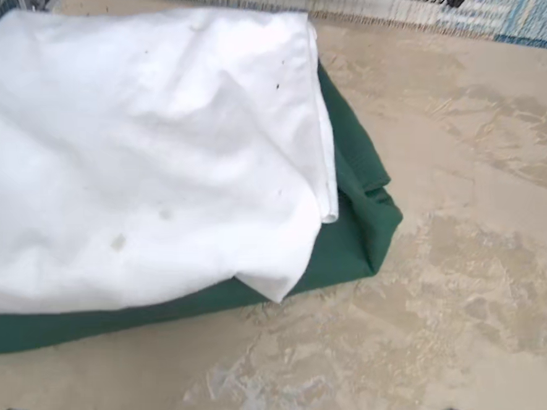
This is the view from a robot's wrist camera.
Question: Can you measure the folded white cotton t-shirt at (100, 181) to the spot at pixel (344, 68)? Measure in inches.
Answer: 10.2 in

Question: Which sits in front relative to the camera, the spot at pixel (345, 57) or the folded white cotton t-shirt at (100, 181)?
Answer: The folded white cotton t-shirt at (100, 181)

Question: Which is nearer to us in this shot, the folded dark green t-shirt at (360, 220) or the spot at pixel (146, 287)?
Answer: The spot at pixel (146, 287)

